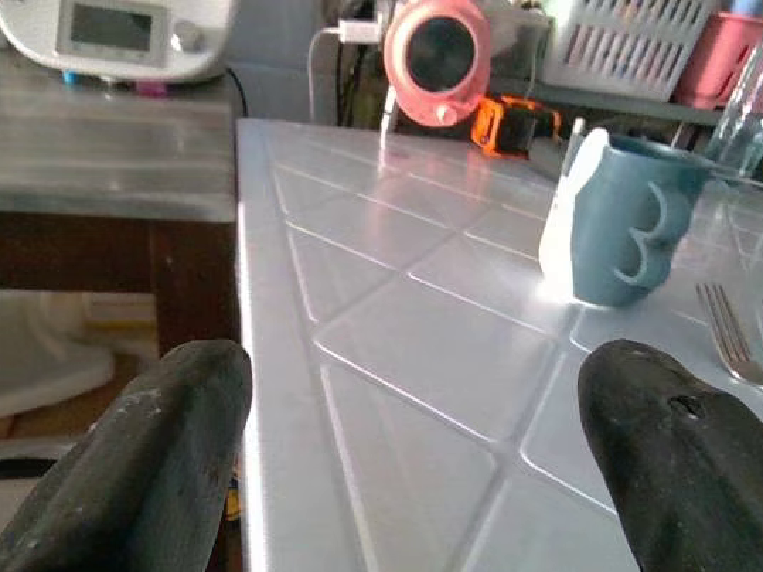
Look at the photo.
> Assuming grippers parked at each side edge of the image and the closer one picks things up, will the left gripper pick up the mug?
No.
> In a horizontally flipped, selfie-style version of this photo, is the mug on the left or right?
Left.
